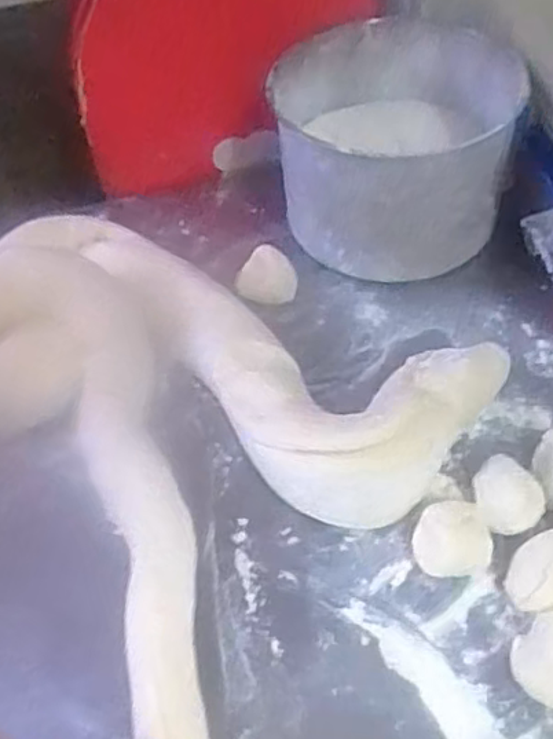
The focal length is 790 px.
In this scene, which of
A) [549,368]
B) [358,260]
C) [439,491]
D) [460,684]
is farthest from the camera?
[358,260]

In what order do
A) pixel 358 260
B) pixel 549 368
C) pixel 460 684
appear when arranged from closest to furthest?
pixel 460 684
pixel 549 368
pixel 358 260

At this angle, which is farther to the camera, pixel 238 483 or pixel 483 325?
pixel 483 325

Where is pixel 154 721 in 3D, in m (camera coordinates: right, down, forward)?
(-0.070, 0.204, 0.457)

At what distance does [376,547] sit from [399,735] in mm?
125

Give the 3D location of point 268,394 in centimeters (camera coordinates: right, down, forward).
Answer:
(-0.5, 1.8, 56.6)

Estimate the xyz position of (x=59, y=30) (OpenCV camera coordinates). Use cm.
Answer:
(-28.4, -44.4, 105.8)

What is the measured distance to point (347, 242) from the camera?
682mm

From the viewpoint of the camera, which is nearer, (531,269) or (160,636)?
(160,636)

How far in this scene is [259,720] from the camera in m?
0.48

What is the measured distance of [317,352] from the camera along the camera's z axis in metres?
0.67

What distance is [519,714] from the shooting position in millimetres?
468

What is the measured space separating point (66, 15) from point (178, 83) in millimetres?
194

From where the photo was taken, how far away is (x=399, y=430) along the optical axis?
52.5cm

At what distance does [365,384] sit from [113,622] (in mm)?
265

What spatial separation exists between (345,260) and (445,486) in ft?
0.76

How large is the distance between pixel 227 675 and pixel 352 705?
3.19 inches

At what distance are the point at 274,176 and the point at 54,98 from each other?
0.55 meters

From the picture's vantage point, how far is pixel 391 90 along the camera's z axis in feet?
2.42

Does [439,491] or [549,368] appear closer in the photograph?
[439,491]

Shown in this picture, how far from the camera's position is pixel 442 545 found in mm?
528

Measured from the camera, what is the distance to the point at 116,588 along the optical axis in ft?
1.75

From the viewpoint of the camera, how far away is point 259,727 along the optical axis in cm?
47.9
